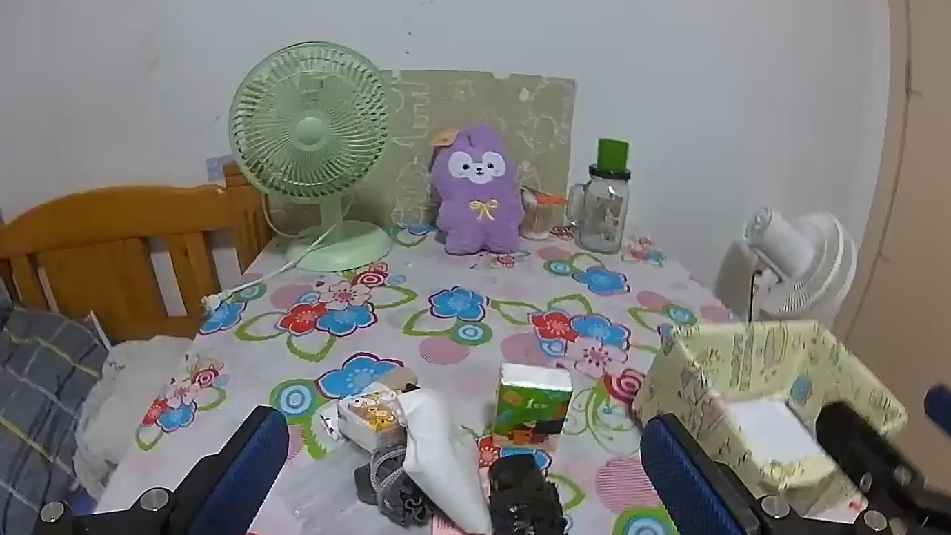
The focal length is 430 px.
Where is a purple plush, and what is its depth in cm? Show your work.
Position in the image: (471, 174)
Edges: (439, 195), (518, 185)
Size in the image = √((518 − 439)² + (195 − 185)²) = 80 px
Real size ≈ 13.0 cm
Depth = focal length × real size ÷ size in the image = 430 × 13.0 ÷ 80 = 69.9 cm
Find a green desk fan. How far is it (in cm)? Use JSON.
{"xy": [310, 110], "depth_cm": 46.8}
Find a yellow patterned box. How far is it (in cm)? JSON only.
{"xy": [747, 390], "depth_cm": 33.4}
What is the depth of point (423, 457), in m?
0.229
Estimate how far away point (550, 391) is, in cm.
29.3
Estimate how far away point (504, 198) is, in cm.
66.7
